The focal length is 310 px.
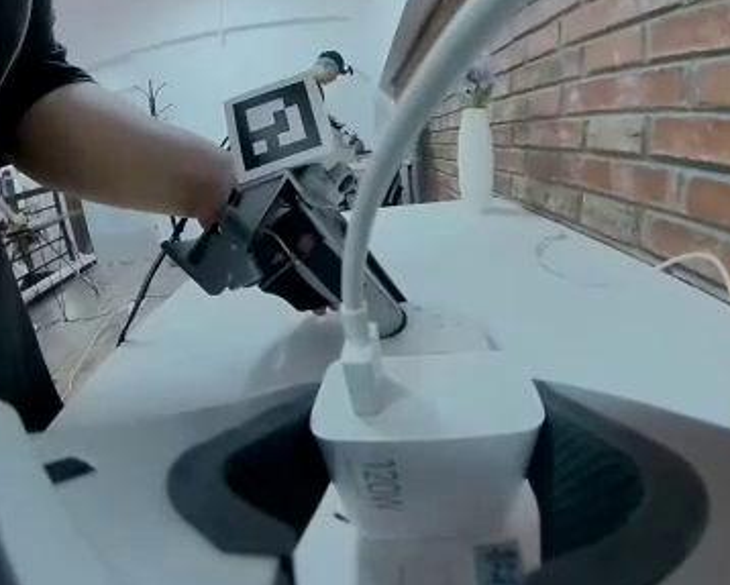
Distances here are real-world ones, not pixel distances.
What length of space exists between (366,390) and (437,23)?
1381 mm

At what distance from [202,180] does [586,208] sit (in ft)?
1.647

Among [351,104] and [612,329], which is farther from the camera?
[351,104]

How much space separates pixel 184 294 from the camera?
399 mm

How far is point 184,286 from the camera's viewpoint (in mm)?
426

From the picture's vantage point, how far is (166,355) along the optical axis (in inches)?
10.92

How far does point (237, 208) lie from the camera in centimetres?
19.3

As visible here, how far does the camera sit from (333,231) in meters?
0.210

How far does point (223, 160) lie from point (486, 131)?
0.501 metres

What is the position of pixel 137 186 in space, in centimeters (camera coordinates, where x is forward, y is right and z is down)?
(20.2, -17.3, -7.1)

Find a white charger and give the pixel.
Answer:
[425, 457]

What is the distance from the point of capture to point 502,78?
555mm

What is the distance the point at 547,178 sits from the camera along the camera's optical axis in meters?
0.477

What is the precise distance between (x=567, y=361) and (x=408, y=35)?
1.626 meters

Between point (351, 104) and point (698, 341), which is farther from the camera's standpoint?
point (351, 104)

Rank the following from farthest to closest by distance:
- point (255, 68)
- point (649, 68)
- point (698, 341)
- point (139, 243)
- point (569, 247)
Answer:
point (139, 243) → point (255, 68) → point (569, 247) → point (649, 68) → point (698, 341)

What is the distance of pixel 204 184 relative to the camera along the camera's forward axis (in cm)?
22.3

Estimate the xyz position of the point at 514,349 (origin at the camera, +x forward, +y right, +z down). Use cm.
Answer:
(23.0, 11.8, 4.9)
